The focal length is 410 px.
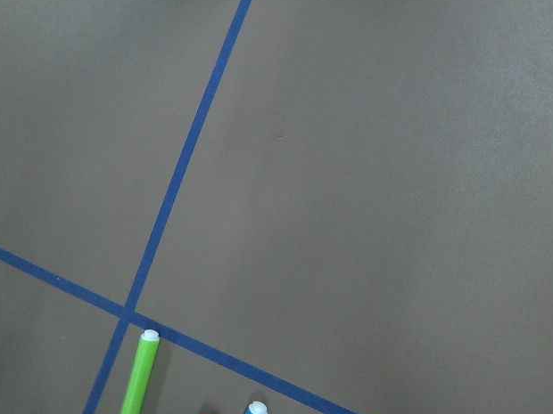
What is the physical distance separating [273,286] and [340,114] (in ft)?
0.491

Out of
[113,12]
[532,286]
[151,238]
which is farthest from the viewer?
[113,12]

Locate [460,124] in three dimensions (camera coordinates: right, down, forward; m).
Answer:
(0.142, -0.064, 0.315)

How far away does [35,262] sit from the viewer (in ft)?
1.237

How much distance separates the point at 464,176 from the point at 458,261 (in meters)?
0.064

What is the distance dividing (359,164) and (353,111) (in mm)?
44

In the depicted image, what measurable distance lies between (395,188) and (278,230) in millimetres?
98

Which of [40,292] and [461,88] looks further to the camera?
[40,292]

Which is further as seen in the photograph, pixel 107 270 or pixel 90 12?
pixel 90 12

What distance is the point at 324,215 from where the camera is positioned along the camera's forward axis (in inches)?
12.90

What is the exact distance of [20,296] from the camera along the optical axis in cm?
37.6

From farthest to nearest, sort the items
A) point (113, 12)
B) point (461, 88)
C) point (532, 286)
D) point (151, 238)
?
1. point (113, 12)
2. point (151, 238)
3. point (461, 88)
4. point (532, 286)

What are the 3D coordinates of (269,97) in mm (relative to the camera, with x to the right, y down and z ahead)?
(-6, -94, 350)

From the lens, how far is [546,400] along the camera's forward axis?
0.915 feet

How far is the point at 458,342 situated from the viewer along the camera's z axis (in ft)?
0.968

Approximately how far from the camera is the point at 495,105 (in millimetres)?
311

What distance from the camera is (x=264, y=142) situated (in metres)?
0.346

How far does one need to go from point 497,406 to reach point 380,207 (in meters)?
0.161

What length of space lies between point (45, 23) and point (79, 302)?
278 mm

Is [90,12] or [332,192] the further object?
[90,12]

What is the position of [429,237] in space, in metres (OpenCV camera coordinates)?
(0.115, 0.023, 0.309)

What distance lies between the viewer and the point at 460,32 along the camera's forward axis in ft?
1.063

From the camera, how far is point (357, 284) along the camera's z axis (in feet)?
1.034
